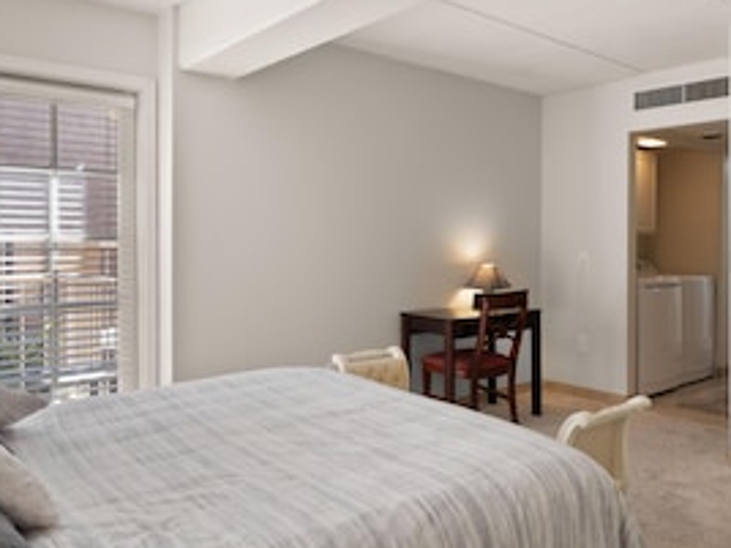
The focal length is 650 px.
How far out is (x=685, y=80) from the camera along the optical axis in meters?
4.34

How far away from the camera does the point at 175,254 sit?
12.1 ft

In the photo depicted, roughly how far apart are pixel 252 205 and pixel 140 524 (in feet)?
9.09

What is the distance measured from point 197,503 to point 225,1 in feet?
8.33

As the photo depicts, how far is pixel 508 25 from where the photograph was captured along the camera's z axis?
372cm

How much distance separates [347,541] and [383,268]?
333cm

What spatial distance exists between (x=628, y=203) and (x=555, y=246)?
79 cm

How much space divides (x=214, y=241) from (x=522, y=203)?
8.68ft

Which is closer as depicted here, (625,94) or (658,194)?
(625,94)

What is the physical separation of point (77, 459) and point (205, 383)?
750 millimetres

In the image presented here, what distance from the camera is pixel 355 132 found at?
14.2 ft

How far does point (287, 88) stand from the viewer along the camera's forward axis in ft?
13.3

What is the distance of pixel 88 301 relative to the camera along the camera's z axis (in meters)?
3.68

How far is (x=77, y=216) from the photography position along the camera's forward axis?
144 inches

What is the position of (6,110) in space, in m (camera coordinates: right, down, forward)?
(-1.74, -0.81, 3.45)

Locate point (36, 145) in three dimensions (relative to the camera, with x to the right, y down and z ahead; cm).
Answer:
(-164, -65, 353)

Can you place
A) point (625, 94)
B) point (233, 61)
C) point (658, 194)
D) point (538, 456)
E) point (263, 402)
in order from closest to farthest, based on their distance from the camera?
point (538, 456)
point (263, 402)
point (233, 61)
point (625, 94)
point (658, 194)

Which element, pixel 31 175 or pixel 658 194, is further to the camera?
pixel 658 194

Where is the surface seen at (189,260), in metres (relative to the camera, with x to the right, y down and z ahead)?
(-0.95, -0.07, 3.74)

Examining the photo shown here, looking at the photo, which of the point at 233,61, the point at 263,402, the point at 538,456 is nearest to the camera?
the point at 538,456

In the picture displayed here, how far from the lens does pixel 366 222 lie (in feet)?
14.5

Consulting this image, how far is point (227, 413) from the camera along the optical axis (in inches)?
83.2

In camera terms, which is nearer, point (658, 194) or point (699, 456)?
point (699, 456)
